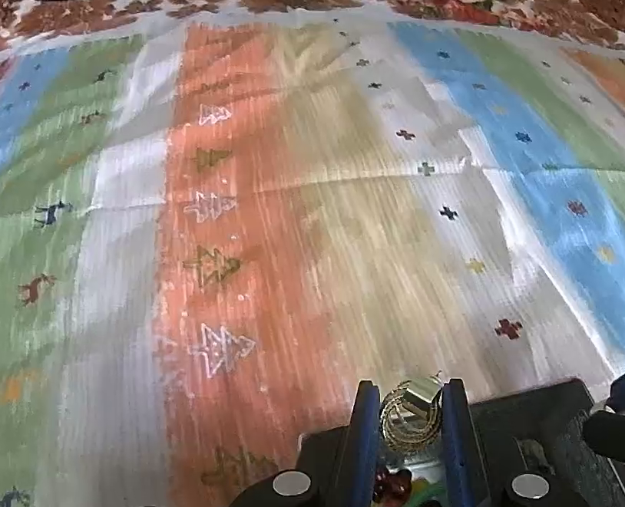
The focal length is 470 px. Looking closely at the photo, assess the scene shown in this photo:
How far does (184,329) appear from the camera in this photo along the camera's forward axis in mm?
296

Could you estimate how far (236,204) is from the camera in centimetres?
38.5

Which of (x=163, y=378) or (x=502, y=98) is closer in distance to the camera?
(x=163, y=378)

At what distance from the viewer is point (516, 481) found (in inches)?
2.79

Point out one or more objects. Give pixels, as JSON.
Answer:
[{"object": "open metal tin", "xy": [543, 428]}]

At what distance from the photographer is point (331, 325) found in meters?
0.305

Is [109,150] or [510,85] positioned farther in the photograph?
[510,85]

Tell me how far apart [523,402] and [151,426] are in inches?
7.86

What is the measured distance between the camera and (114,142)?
0.438 m

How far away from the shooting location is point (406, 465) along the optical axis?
0.234m

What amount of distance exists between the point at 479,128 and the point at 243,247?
11.59 inches

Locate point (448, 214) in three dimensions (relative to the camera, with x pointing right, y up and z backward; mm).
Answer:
(113, 34, -383)

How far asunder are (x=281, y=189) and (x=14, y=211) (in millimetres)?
250

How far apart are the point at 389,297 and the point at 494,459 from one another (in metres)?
0.242

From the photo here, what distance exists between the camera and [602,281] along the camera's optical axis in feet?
1.115

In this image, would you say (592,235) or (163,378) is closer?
(163,378)

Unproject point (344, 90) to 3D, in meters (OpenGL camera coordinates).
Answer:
(0.032, 0.188, -0.525)

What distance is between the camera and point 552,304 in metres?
0.316
